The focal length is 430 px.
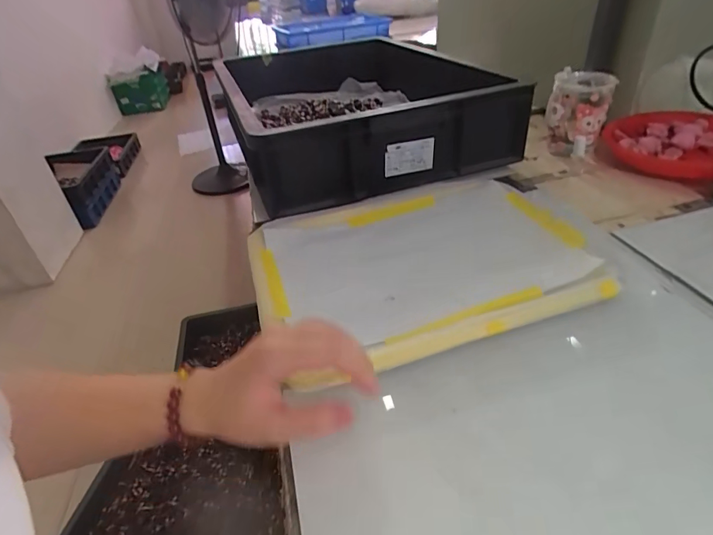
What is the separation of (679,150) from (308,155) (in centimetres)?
53.3

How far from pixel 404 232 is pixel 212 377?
30.4 cm

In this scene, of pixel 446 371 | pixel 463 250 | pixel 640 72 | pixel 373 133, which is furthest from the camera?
pixel 640 72

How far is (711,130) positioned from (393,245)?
0.55m

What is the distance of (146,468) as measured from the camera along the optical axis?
107.2cm

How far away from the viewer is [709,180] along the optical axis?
568mm

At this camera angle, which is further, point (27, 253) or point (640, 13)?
point (27, 253)

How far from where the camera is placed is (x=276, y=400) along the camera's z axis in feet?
0.88

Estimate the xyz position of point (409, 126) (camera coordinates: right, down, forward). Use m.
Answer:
(0.069, -0.183, 0.557)

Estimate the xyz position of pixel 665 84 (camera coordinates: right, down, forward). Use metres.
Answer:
(0.515, -0.305, 0.715)

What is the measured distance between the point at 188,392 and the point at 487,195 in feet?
1.40

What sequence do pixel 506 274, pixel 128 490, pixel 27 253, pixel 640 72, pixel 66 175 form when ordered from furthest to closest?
pixel 66 175
pixel 27 253
pixel 128 490
pixel 640 72
pixel 506 274

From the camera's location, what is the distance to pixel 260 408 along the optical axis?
272 millimetres

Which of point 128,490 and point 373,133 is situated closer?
point 373,133

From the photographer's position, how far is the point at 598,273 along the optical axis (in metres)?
0.41

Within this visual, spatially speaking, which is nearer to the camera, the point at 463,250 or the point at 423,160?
the point at 463,250

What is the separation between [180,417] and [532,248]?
0.37m

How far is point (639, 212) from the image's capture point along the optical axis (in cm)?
54.9

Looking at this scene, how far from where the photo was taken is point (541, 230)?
47.7cm

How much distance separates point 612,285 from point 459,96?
1.019 feet

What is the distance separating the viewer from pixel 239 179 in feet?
7.83

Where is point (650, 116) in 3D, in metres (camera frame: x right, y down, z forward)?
(0.488, -0.251, 0.712)

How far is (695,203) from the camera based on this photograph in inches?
21.81
